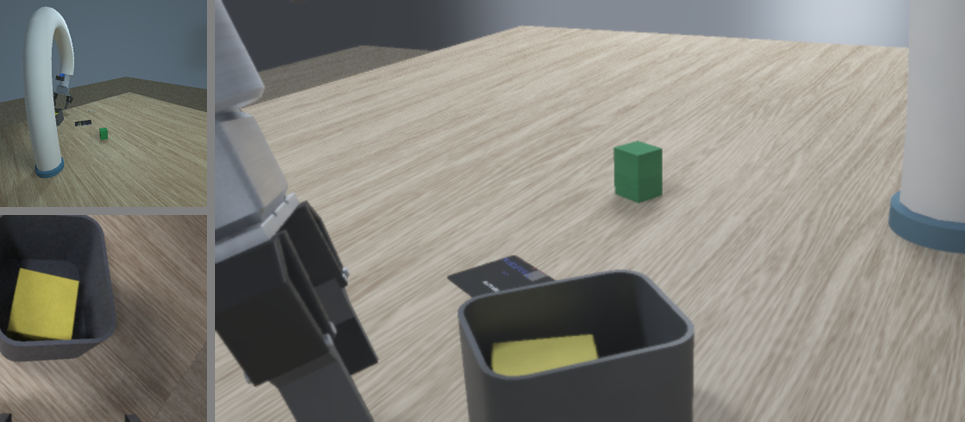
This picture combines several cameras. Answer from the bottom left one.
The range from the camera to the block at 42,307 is 175 millimetres.
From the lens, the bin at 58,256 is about 226 millimetres away.
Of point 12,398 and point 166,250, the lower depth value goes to point 12,398.
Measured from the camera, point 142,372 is 230 millimetres away.
